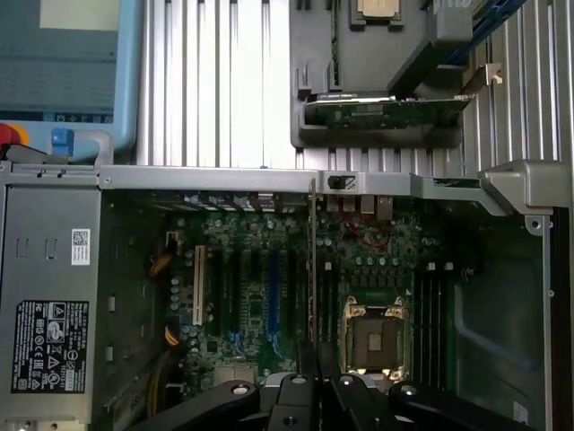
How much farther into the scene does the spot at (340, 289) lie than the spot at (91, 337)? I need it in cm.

About 15.3 centimetres.

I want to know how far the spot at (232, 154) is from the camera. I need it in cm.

About 42.3 centimetres.

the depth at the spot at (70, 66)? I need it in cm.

About 39.1 centimetres.

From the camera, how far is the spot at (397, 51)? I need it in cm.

About 42.8 centimetres.

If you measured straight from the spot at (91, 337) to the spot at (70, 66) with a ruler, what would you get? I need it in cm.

About 31.0 centimetres.

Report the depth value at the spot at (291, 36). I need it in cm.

About 42.6 centimetres.

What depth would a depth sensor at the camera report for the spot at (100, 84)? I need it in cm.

About 39.0 centimetres.

